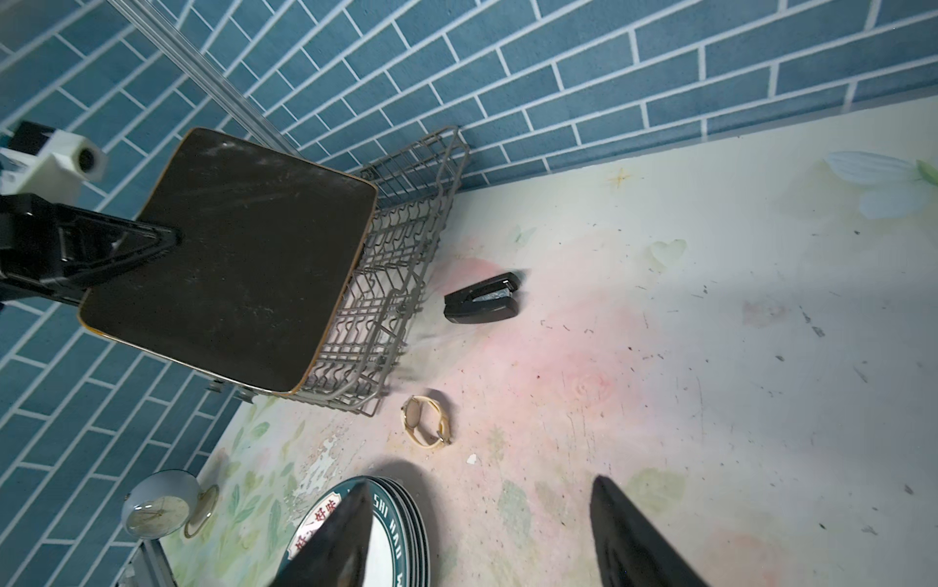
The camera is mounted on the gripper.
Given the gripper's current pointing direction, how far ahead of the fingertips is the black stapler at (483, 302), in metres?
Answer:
about 0.307 metres
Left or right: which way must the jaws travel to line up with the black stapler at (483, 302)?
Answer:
right
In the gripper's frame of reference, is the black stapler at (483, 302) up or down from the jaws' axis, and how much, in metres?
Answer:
down by 0.095 metres
